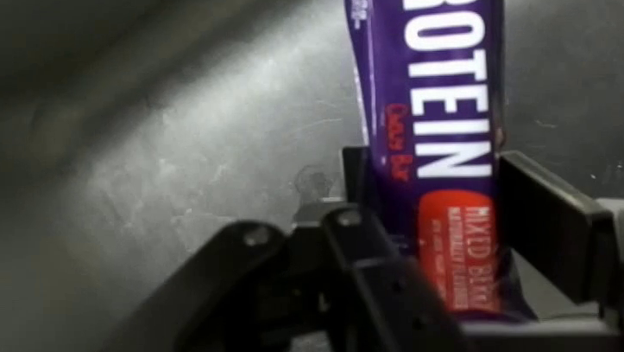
Query: Of the purple wrapped protein bar located at column 438, row 37 and the surface at column 230, row 97, which has the smaller depth? Reply in plain English.
Result: The purple wrapped protein bar located at column 438, row 37, by the look of it.
Query: What's the distance from my viewpoint to the surface at column 64, row 76 (millimeters)? Reply in plain English.
Result: 305 millimeters.
Query: Which is nearer in depth, the surface at column 21, row 126 or the surface at column 448, row 156? Reply in plain English.
Result: The surface at column 448, row 156 is closer to the camera.
Query: Find the distance between the surface at column 217, row 66 and the camera. Use millimeters. Reply in plain English.
Result: Close to 312 millimeters.
Query: Is the distance from the camera to the surface at column 212, row 271 greater than the distance to the surface at column 323, row 131? (yes/no)
Result: no
Query: Could you work out the distance between the surface at column 212, row 271 and the purple wrapped protein bar located at column 438, row 37 (millimeters)? Reply in plain English.
Result: approx 67 millimeters
